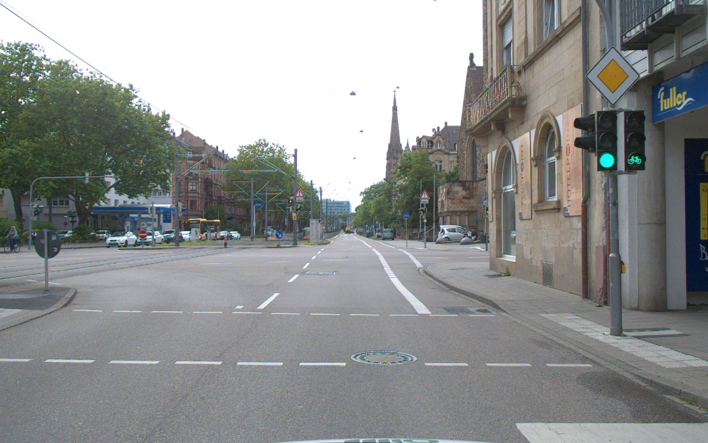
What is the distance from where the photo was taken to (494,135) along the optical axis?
19.6 meters

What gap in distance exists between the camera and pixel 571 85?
13.0 metres

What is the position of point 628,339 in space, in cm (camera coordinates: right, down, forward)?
(369, 159, 820)

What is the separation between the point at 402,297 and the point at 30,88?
75.5 m

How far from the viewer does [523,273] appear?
54.7 feet

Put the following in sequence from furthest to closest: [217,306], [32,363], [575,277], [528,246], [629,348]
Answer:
1. [528,246]
2. [575,277]
3. [217,306]
4. [629,348]
5. [32,363]

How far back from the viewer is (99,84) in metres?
66.3

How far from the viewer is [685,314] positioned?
993cm

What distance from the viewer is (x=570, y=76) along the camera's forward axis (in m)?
13.0

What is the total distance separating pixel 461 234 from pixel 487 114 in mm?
44823

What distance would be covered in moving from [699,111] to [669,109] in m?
1.14

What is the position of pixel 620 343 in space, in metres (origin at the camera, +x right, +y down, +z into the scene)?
(3.48, 1.59, 7.94)

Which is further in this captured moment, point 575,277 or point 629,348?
point 575,277

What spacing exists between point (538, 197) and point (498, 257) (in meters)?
4.45

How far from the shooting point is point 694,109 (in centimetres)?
941

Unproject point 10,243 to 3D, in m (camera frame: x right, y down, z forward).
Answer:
(-30.87, 2.13, 52.53)

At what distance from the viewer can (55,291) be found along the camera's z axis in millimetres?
12801

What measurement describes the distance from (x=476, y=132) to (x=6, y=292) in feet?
48.7

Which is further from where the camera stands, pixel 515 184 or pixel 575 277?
pixel 515 184

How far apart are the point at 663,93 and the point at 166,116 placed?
75.4 metres

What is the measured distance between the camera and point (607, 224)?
37.2 feet

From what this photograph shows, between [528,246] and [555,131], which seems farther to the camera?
[528,246]

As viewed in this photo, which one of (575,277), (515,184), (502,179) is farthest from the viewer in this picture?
(502,179)
